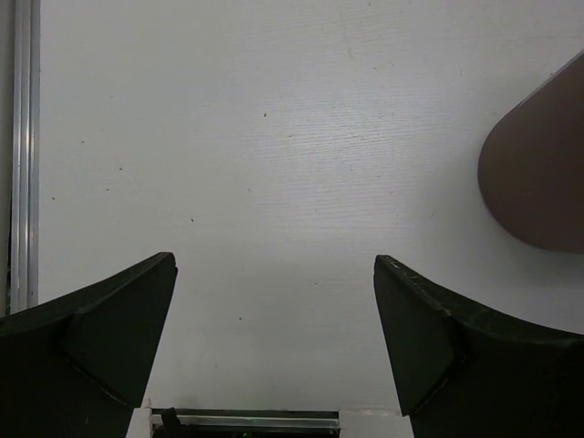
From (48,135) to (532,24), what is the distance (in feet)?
1.809

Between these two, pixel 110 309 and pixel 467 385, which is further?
pixel 110 309

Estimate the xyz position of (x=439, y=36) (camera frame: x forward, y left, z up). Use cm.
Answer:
(37.9, -16.5, 19.9)

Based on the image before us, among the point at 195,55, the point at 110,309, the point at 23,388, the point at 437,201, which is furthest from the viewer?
the point at 195,55

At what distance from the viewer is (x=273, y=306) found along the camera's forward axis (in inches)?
15.11

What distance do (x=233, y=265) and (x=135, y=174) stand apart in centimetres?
15.4

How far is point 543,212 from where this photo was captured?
0.279 m

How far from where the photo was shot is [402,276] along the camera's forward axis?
0.115 m

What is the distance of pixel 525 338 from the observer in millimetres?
61

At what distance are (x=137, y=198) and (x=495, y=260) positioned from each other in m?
0.391

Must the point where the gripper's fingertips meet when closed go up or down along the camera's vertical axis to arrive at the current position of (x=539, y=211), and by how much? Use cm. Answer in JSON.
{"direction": "up", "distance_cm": 2.6}

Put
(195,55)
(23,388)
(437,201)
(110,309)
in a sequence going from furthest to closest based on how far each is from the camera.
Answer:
(195,55)
(437,201)
(110,309)
(23,388)

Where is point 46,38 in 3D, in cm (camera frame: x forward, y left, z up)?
(43.0, 29.0, 22.3)

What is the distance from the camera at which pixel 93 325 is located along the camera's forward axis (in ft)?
0.292

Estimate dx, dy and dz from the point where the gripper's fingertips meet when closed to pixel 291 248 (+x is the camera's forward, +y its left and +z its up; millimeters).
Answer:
(235, -12, -11)

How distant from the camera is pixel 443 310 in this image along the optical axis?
0.282 ft

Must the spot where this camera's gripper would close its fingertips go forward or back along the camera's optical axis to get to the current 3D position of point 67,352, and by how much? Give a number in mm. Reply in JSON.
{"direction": "back", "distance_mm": 70}

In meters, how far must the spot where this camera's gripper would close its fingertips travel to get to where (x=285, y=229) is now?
0.237

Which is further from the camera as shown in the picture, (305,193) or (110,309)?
(305,193)

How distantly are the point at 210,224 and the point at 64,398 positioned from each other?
0.322 meters

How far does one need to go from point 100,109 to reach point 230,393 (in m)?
0.356

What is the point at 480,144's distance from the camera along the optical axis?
36.9 cm

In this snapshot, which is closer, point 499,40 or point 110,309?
point 110,309

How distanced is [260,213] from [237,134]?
0.299 ft

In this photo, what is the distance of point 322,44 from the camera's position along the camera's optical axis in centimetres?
39.2

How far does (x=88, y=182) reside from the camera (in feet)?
1.358

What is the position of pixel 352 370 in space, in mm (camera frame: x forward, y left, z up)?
(372, -70, -155)
